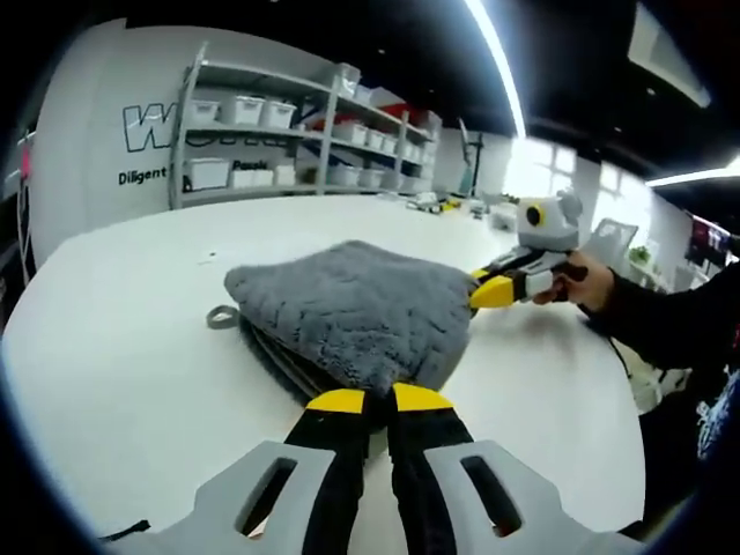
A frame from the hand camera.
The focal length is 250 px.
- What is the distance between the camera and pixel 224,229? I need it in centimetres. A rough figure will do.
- About 46 centimetres from the camera.
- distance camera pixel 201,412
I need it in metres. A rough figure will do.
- Roughly 0.11 metres from the viewpoint.
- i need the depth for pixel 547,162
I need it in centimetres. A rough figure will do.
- About 399 centimetres.
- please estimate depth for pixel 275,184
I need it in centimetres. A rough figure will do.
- About 230 centimetres from the camera.
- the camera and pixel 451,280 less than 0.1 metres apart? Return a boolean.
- False
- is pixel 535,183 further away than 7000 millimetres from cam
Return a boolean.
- False
